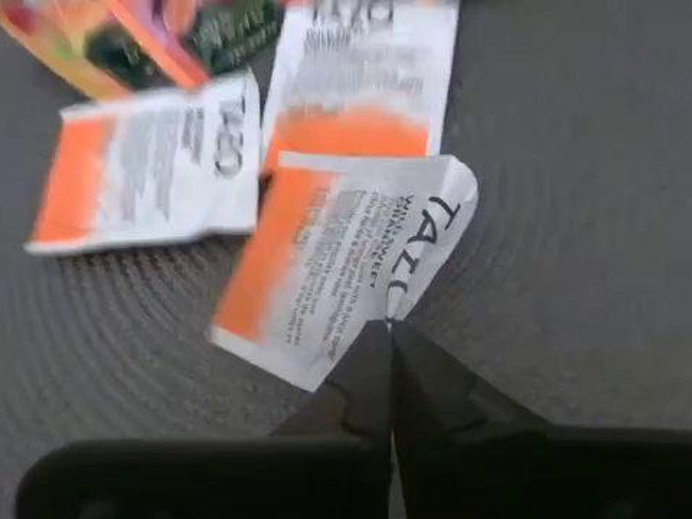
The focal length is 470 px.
Question: Estimate how far from the lens the point at x=293, y=358 is. I need it in metres.
Answer: roughly 0.124 metres

Question: Depth-wise, which is further back, the point at x=323, y=434 or the point at x=245, y=55?
Answer: the point at x=245, y=55

Question: Measure how far the point at x=384, y=42 and the point at x=323, y=434 are from each other. I need it in metres.
Answer: roughly 0.151 metres

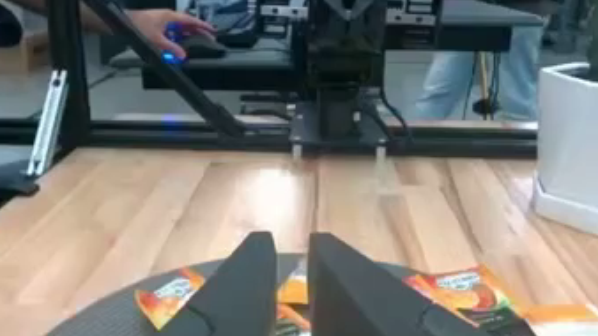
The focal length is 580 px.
Question: Estimate how far from the lens the point at x=73, y=82 is. I need it in metres.
Answer: roughly 0.741 metres

Question: Depth-wise, which is further back, the point at x=225, y=287 or the point at x=25, y=214?
Answer: the point at x=25, y=214

Question: Measure how far the point at x=365, y=310 and the point at x=25, y=214 are from each other. I need it in metres.
Answer: roughly 0.563 metres

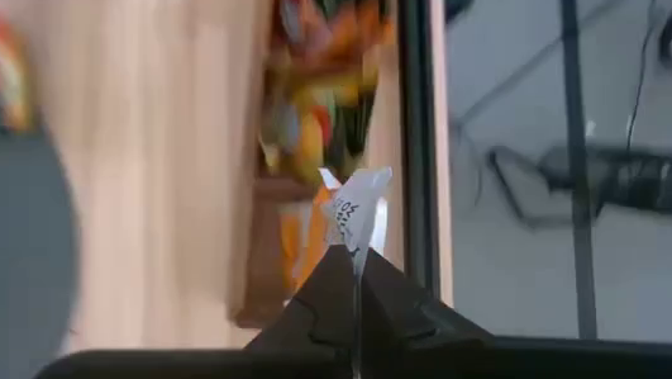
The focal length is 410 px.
Question: Estimate how far from the lens the point at x=548, y=143 is. I need it in metres.
Answer: roughly 1.368 metres

Question: Depth-wise, which is further back, the point at x=592, y=233 or the point at x=156, y=17?
Answer: the point at x=592, y=233

Question: Measure how far the point at x=22, y=284 and the point at x=548, y=143 are from each other. I need it in metres.
Answer: roughly 1.445 metres

